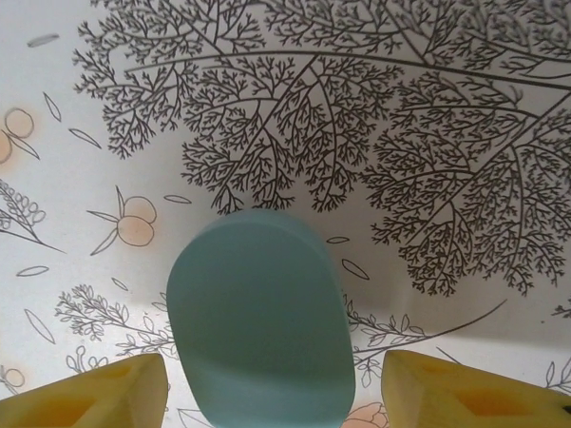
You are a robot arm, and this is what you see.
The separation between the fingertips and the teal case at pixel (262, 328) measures 1.9 centimetres.
